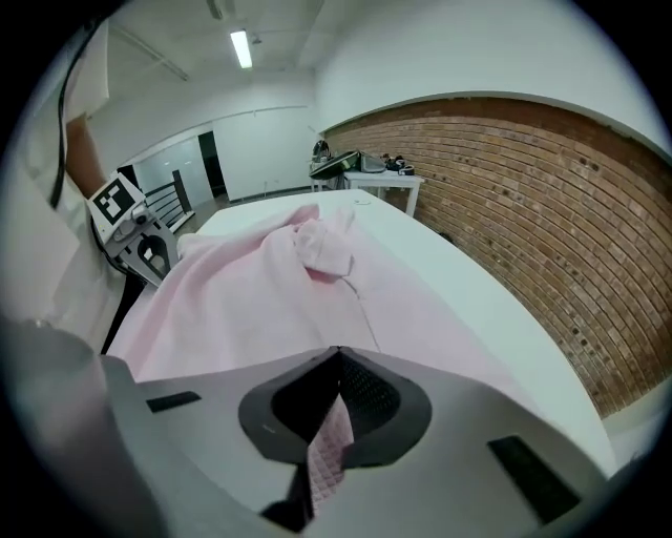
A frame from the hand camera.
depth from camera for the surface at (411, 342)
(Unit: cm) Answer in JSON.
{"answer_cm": 12.7}
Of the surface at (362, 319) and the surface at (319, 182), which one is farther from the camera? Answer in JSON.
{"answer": "surface at (319, 182)"}
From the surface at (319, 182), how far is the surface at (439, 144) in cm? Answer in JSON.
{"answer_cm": 201.2}
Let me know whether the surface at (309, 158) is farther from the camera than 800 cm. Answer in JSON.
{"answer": false}
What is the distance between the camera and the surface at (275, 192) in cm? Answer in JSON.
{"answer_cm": 374.6}
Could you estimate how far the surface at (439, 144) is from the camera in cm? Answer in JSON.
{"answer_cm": 92.5}
